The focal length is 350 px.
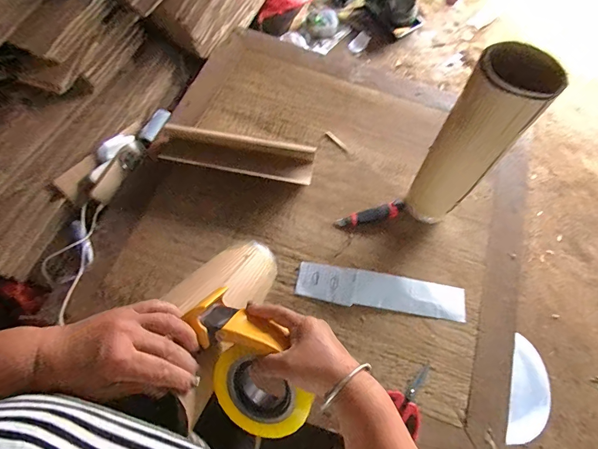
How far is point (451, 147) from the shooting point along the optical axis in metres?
0.623

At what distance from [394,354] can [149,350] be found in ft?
1.814

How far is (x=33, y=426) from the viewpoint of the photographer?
0.827 feet

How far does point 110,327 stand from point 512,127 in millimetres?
593

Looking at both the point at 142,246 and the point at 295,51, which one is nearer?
the point at 142,246

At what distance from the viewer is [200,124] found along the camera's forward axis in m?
0.939

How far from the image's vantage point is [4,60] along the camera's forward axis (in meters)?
0.646

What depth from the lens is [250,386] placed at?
0.417 meters

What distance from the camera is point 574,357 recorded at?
4.407 feet

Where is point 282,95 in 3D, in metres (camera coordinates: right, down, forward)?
(-0.044, -0.368, 0.999)

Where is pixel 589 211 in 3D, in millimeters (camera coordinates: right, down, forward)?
(1387, -61, 1610)

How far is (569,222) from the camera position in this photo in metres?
1.597

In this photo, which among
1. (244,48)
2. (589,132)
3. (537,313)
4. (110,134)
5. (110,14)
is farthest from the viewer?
(589,132)

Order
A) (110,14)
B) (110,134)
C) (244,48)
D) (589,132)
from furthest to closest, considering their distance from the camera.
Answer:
1. (589,132)
2. (244,48)
3. (110,134)
4. (110,14)

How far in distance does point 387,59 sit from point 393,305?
151.8 centimetres

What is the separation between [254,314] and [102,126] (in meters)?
0.677

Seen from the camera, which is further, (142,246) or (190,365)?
(142,246)

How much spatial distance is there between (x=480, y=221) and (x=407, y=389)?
0.454 m

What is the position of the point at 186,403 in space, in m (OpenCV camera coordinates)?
(-0.115, 0.184, 0.362)

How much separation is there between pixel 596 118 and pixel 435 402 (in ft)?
6.247

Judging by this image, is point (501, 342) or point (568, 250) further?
point (568, 250)

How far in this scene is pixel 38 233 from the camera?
765mm

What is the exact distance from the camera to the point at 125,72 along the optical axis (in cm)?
86.2
